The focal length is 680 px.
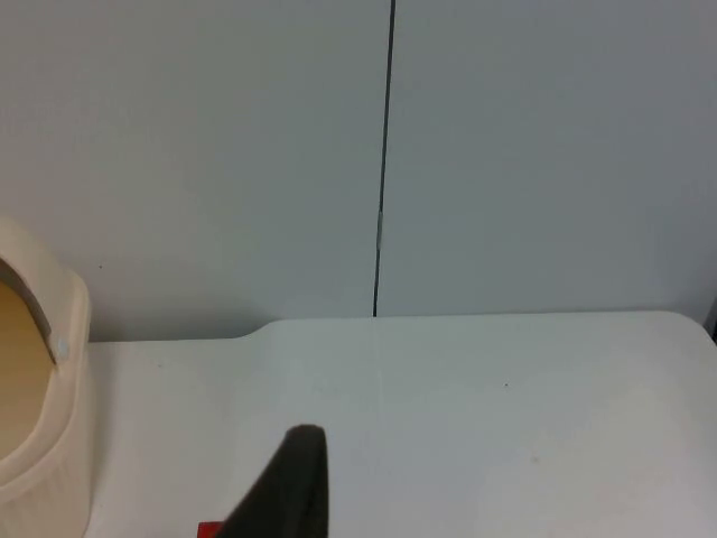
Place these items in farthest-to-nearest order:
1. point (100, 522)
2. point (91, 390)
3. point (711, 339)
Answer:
point (711, 339)
point (91, 390)
point (100, 522)

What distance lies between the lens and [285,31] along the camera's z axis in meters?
0.528

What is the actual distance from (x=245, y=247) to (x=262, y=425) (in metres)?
0.172

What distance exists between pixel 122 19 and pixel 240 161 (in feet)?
0.474

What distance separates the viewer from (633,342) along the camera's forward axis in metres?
0.747

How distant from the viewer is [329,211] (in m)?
0.645

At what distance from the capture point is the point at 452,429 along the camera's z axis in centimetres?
64.4

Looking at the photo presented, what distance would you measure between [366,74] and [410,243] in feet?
0.615

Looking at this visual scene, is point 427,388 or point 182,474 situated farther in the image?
point 427,388

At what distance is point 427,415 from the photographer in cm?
65.8

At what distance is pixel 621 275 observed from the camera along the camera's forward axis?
2.432ft

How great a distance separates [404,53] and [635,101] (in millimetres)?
209

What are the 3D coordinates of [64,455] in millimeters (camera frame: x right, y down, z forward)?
(-201, 115, 474)

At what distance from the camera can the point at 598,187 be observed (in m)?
0.656

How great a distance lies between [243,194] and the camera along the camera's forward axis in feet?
2.048

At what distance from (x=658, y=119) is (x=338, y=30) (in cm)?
29.4

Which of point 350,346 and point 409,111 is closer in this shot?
point 409,111

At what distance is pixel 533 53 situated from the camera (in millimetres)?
555

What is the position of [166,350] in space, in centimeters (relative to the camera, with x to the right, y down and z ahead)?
(-20.0, 6.5, 71.9)

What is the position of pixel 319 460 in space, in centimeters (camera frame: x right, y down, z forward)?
(-0.5, 2.5, 10.0)

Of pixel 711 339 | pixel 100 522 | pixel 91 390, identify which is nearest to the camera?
pixel 100 522

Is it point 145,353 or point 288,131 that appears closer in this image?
point 288,131

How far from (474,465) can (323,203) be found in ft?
0.905
